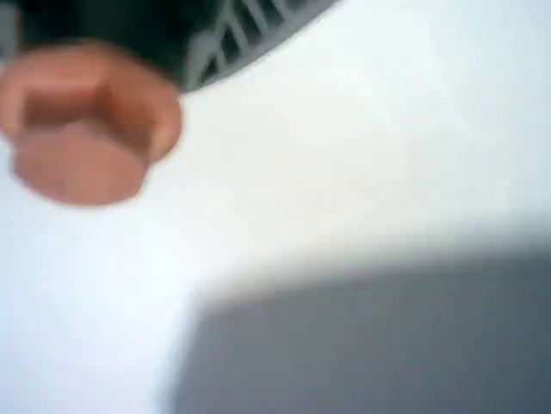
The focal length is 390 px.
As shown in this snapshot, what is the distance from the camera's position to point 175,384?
0.19 meters

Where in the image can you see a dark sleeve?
(104, 26)
